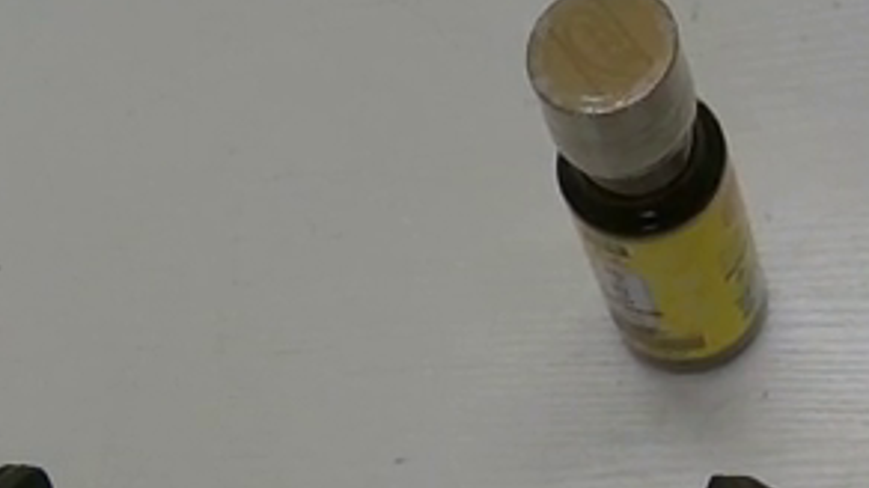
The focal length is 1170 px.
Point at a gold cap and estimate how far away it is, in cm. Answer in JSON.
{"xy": [608, 75], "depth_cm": 20.9}
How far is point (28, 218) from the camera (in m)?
0.440
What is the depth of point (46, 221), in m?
0.437
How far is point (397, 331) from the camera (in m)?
0.378
